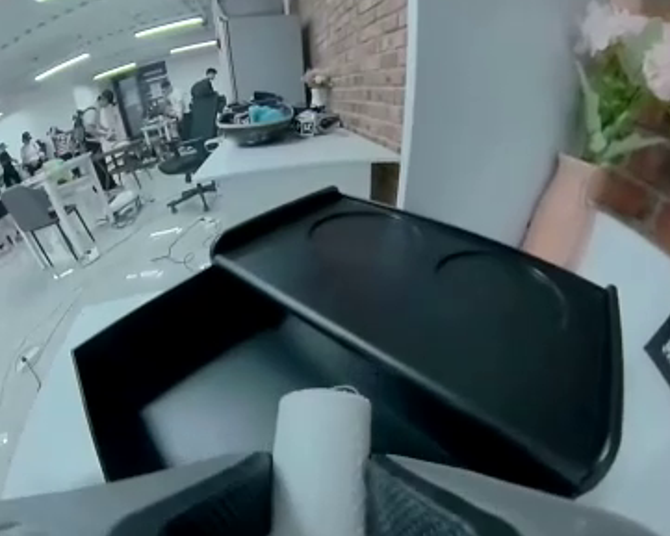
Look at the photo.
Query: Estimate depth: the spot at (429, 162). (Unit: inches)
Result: It's roughly 9.9 in from the lens.
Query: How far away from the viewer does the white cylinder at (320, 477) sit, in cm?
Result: Roughly 8.5 cm.
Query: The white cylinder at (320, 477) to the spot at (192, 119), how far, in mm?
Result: Roughly 3204 mm in a straight line.
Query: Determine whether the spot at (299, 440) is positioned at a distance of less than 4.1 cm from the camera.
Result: no
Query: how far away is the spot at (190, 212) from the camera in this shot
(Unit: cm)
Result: Roughly 254.1 cm.
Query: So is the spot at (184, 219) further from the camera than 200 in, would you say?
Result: no
